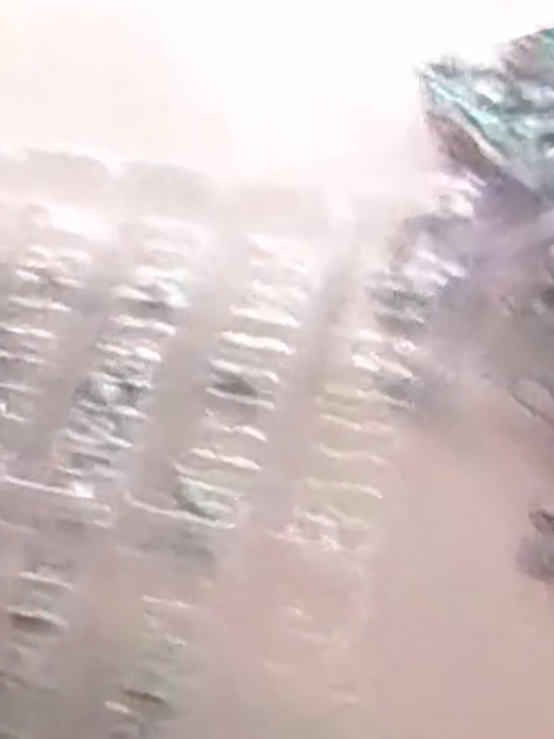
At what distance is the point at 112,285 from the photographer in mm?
492

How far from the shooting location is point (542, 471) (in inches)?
17.82

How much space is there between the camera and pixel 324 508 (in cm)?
42.7

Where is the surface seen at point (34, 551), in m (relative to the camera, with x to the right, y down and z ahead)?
(-0.094, 0.071, 0.423)

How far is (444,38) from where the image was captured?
65.7cm

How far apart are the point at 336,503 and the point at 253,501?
3.3cm

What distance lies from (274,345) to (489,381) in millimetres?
93

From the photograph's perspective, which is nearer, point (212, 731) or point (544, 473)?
point (212, 731)

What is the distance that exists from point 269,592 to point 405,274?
0.540 feet

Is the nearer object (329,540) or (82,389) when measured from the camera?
(329,540)

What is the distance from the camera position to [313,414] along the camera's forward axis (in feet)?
1.459

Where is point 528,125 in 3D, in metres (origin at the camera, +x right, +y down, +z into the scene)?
(0.121, -0.117, 0.531)

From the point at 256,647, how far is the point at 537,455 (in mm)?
145

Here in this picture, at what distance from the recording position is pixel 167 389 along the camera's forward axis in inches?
18.14

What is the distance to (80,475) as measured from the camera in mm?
440

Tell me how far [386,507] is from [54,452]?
137 mm

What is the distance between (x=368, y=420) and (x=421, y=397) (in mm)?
35

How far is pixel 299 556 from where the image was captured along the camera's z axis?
418 millimetres

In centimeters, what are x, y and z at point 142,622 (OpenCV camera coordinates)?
(-5.1, 9.6, 41.1)

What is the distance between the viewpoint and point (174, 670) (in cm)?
40.2
